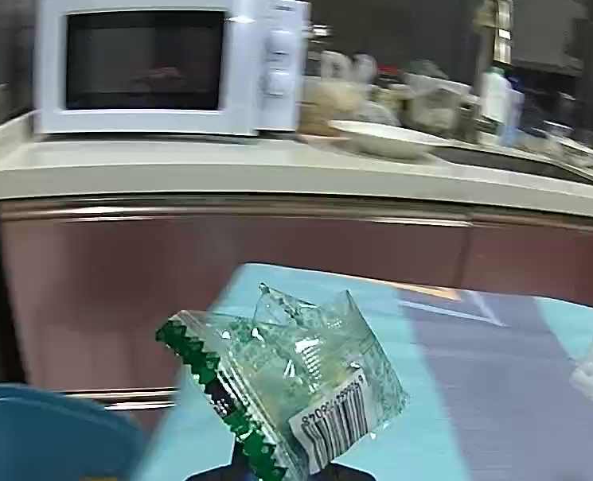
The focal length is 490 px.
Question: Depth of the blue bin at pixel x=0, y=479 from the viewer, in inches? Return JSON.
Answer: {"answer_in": 14.8}

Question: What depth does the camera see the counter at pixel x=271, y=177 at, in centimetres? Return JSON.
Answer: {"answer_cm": 68.6}

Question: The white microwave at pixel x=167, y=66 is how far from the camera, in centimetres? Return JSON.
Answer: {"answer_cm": 76.5}

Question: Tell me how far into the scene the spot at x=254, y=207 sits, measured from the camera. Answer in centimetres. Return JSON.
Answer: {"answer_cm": 69.7}

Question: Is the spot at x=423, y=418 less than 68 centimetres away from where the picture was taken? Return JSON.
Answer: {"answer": true}

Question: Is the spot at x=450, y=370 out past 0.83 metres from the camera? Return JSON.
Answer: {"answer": false}

